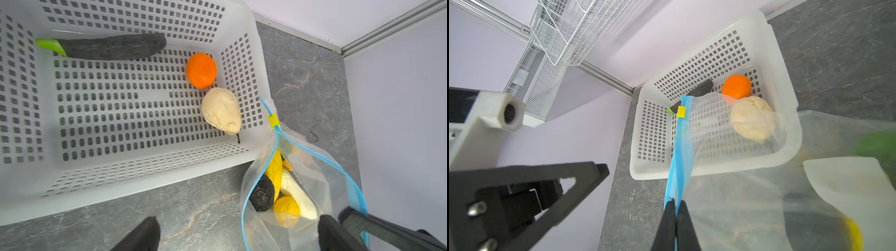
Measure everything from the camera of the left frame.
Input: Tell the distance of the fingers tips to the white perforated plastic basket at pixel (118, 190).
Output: 15.7 centimetres
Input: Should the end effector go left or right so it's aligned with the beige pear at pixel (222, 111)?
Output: Left
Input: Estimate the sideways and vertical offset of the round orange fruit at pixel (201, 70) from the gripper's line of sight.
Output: 5.6 centimetres to the left, 3.4 centimetres up
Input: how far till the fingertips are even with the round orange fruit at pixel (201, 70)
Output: 26.3 centimetres
